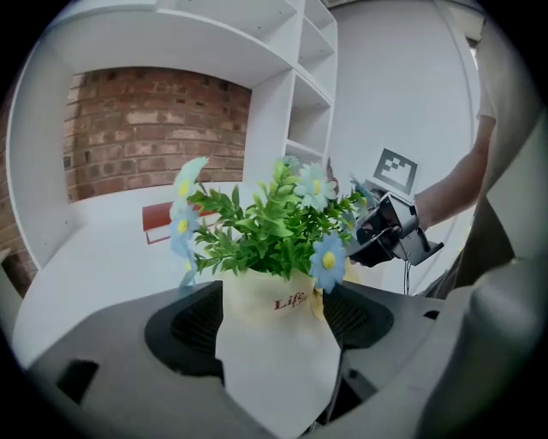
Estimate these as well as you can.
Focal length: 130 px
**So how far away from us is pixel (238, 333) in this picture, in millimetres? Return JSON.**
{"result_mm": 116}

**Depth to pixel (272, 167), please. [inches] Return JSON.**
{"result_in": 16.6}

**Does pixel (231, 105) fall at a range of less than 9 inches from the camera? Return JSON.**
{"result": false}

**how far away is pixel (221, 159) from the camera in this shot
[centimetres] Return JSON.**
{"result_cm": 54.2}

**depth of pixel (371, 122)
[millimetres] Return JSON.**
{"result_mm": 566}

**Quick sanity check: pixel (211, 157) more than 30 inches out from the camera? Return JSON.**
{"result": false}

